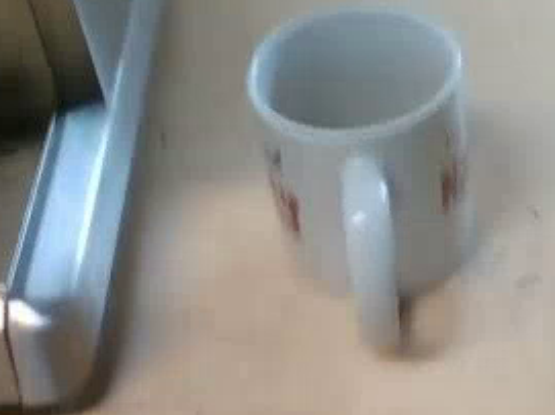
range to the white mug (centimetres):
44.6
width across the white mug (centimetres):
7.6
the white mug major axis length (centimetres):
12.2
